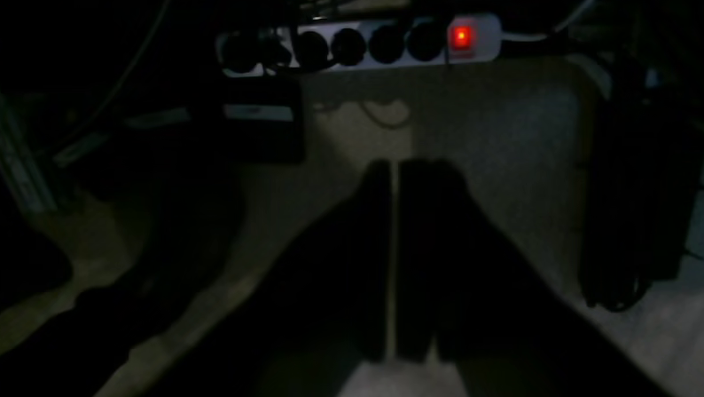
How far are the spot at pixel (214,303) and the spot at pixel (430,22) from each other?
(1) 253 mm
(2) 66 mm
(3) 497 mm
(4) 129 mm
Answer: 3
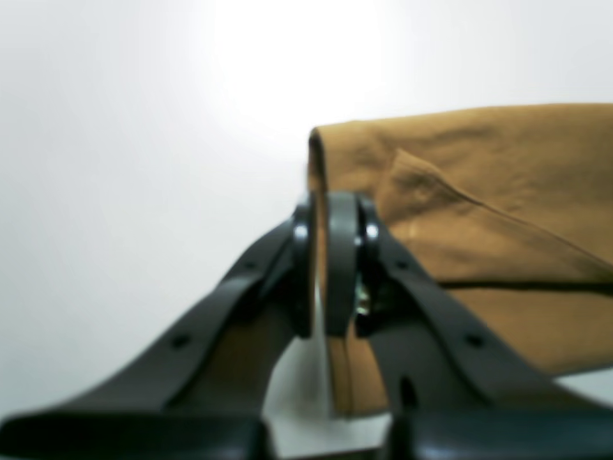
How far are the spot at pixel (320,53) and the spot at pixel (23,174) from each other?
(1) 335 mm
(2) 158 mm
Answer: 2
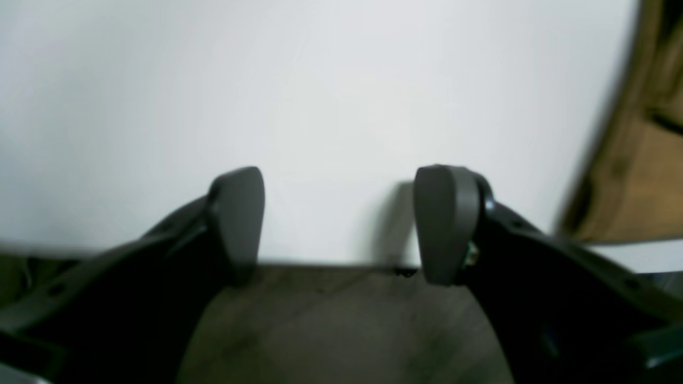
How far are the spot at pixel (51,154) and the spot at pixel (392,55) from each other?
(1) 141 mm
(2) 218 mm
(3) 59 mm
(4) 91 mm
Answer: 1
